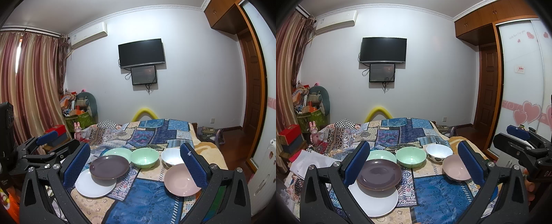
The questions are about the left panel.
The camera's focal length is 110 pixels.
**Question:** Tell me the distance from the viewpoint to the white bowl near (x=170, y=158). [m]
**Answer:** I'd estimate 0.50 m.

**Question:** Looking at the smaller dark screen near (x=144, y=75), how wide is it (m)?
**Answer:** Best guess: 0.39 m.

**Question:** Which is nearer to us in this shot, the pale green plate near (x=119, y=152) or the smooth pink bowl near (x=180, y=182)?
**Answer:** Going with the smooth pink bowl.

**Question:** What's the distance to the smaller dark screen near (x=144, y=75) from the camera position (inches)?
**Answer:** Its depth is about 62 in.

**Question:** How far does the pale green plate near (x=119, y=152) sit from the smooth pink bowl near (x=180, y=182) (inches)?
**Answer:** approx 16 in

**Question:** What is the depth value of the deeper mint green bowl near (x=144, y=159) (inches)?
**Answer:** I'd say 21 in.

